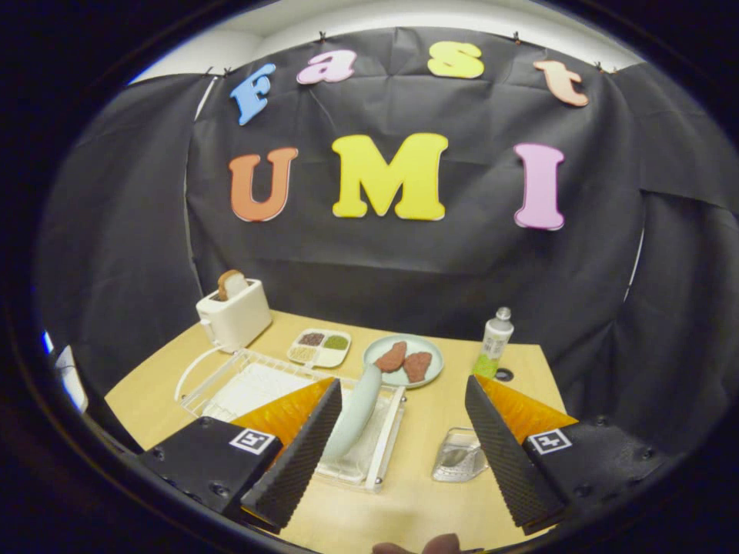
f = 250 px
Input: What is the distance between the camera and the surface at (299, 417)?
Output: 9.4 cm
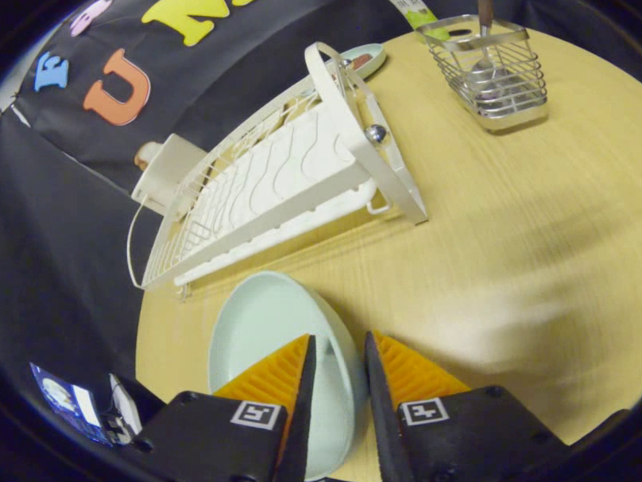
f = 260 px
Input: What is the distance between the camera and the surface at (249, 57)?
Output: 51.5 cm
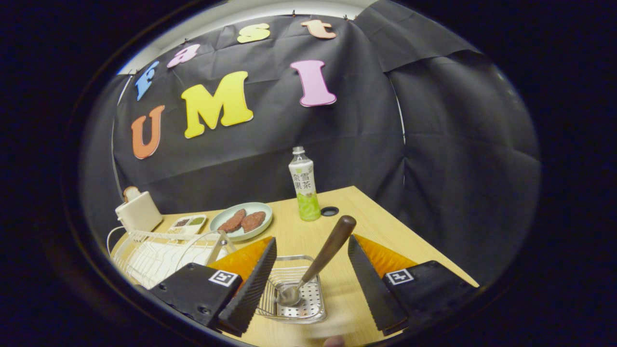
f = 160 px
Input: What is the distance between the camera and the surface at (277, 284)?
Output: 18.3 cm
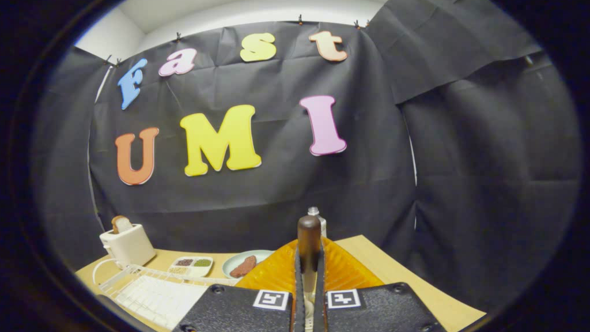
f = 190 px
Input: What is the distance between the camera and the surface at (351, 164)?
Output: 79.4 cm
